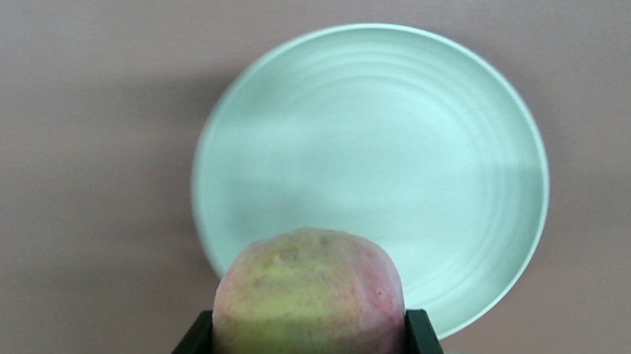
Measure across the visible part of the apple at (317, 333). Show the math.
Actual span ~ 6.3 cm
Edges: (213, 333), (404, 333)
Apparent span = 404 - 213 = 191 px
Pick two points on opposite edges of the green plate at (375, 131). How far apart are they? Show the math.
Actual span ~ 22.5 cm
Edges: (207, 121), (545, 215)
Apparent span = sqrt((545 - 207)**2 + (215 - 121)**2) = 351 px
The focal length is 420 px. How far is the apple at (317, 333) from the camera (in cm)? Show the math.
Distance from the camera = focal length * actual span / apparent span = 420 * 6.3 / 191 = 13.9 cm
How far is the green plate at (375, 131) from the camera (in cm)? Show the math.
Distance from the camera = focal length * actual span / apparent span = 420 * 22.5 / 351 = 26.9 cm
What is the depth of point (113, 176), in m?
0.298
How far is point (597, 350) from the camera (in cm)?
32.7
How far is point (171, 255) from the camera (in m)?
0.316
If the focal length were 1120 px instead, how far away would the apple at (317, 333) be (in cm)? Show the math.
Distance from the camera = focal length * actual span / apparent span = 1120 * 6.3 / 191 = 36.9 cm
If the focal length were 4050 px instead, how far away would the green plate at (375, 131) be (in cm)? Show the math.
Distance from the camera = focal length * actual span / apparent span = 4050 * 22.5 / 351 = 259.6 cm
